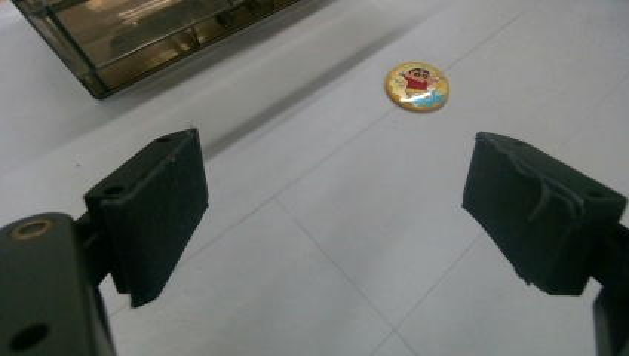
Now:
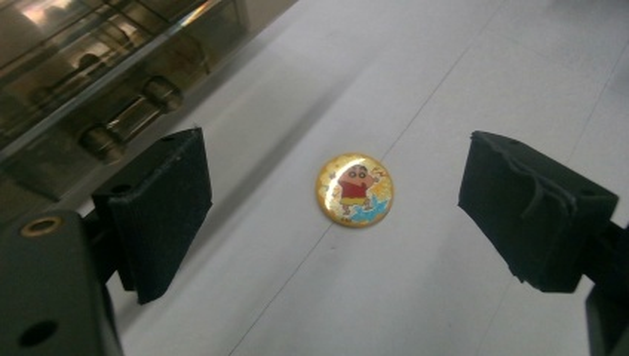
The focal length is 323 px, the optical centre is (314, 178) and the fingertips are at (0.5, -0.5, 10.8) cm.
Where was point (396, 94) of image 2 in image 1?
[459, 33]
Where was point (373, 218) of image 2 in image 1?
[431, 106]
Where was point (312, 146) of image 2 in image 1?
[385, 55]
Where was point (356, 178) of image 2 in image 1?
[420, 77]
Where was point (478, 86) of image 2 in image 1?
[531, 37]
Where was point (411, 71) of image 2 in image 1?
[474, 20]
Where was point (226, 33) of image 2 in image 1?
out of view
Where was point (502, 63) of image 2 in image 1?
[556, 24]
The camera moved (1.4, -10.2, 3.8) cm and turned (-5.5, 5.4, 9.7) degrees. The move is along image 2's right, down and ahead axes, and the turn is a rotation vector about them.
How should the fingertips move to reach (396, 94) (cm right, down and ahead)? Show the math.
Same point in image 1: (459, 33)
Lens distortion: small
Corrected for the turn = (459, 33) rotated by (5.5, -5.4, -9.7) degrees = (401, -21)
Parallax in y = -21 - 94 = -115 px
Pixels from centre = -21 - 178 = -199 px
Depth = (focal length * move down - pixels from centre * move ahead) / parallax = (323 * (-10.2) - (-199) * 3.8) / (-115) = (-3294.6 - (-756.2)) / (-115) = -2538.4 / (-115) = 22.1 cm
Right of the camera = (x - centre x) * depth / focal length = (396 - 314) * 22.1 / 323 = 5.6 cm
Down from the camera = (y - centre y) * depth / focal length = (94 - 178) * 22.1 / 323 = -5.7 cm
From the fingertips = (right, down, depth) - fingertips = (5.6, -5.7, 22.1) - (0.5, -0.5, 10.8) = (5.1, -5.2, 11.3) cm
Between the fingers? no
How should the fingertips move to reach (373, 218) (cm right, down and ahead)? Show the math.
Same point in image 1: (431, 106)
Lens distortion: small
Corrected for the turn = (431, 106) rotated by (5.5, -5.4, -9.7) degrees = (384, 59)
Parallax in y = 59 - 218 = -159 px
Pixels from centre = 59 - 178 = -119 px
Depth = (focal length * move down - pixels from centre * move ahead) / parallax = (323 * (-10.2) - (-119) * 3.8) / (-159) = (-3294.6 - (-452.2)) / (-159) = -2842.4 / (-159) = 17.9 cm
Right of the camera = (x - centre x) * depth / focal length = (373 - 314) * 17.9 / 323 = 3.3 cm
Down from the camera = (y - centre y) * depth / focal length = (218 - 178) * 17.9 / 323 = 2.2 cm
From the fingertips = (right, down, depth) - fingertips = (3.3, 2.2, 17.9) - (0.5, -0.5, 10.8) = (2.8, 2.7, 7.1) cm
Between the fingers? no
